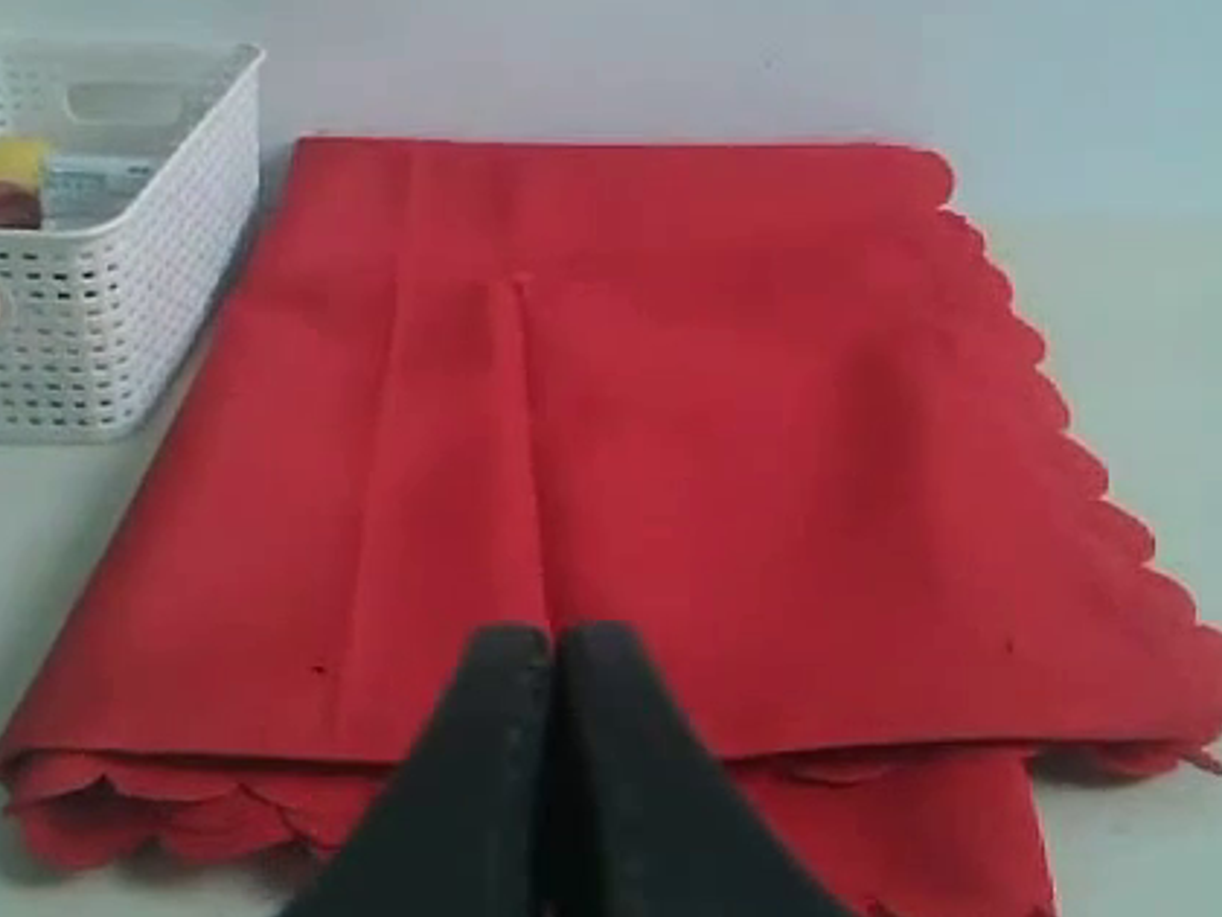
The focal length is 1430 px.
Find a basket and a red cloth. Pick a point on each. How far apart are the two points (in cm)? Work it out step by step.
Basket: pixel (13, 257), depth ≈ 48.5 cm
Red cloth: pixel (641, 443), depth ≈ 50.4 cm
Offset across the image ≈ 22.2 cm
Depth offset = 50.4 − 48.5 = 1.9 cm
Straight-line distance = √(offset across the image² + depth offset²) = √(22.2² + 1.9²) = 22.3 cm
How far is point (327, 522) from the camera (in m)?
0.456
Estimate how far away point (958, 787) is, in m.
0.364
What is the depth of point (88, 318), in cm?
49.9
